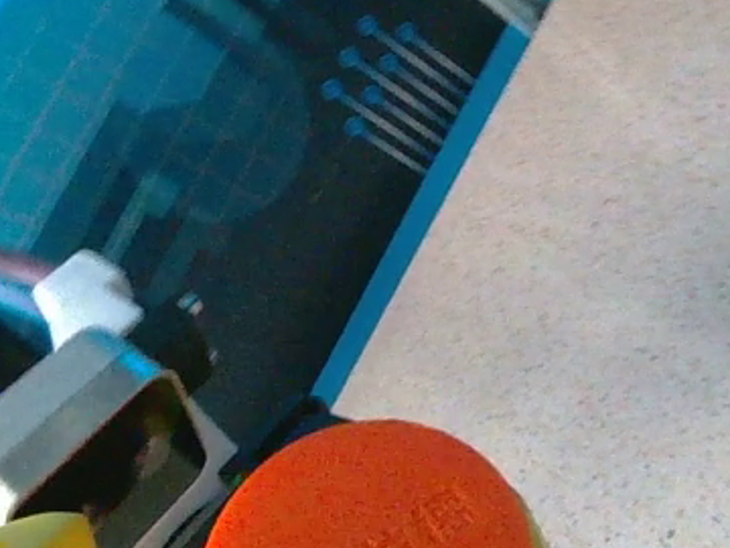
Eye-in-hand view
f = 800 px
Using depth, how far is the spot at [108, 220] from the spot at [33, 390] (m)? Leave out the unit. 0.588
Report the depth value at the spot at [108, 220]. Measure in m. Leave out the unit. 0.720
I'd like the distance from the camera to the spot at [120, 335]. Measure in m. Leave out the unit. 0.183
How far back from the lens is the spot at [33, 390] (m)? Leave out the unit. 0.160
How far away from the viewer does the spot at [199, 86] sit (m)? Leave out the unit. 0.731
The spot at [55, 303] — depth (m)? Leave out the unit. 0.193
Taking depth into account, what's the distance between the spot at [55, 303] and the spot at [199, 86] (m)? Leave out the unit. 0.572
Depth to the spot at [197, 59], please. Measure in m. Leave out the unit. 0.726
